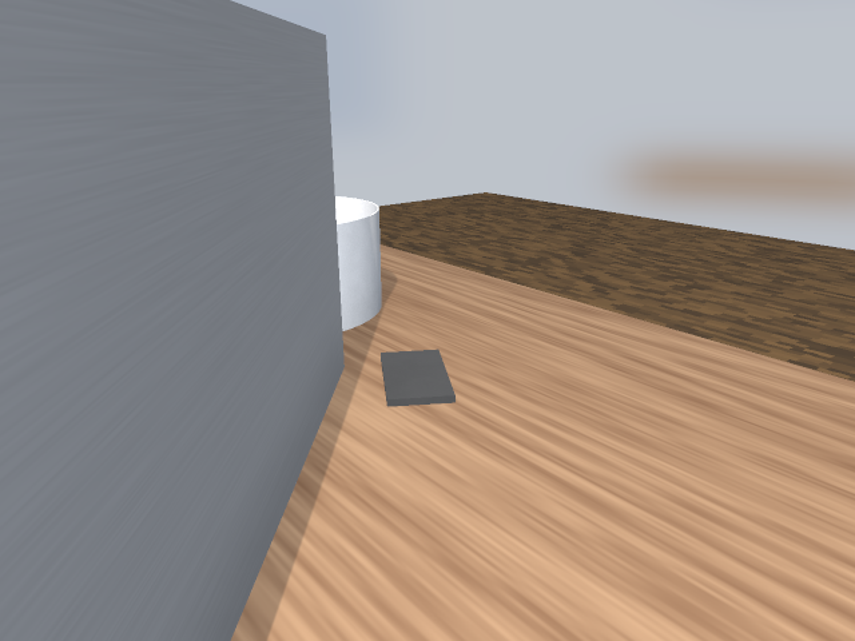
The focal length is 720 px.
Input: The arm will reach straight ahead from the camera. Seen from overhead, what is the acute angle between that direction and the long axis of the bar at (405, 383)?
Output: about 6°
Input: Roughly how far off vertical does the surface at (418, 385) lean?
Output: about 90°
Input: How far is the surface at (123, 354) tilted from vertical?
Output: about 0°
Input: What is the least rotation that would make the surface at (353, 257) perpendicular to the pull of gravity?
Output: about 90°
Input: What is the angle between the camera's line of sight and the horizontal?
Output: about 18°
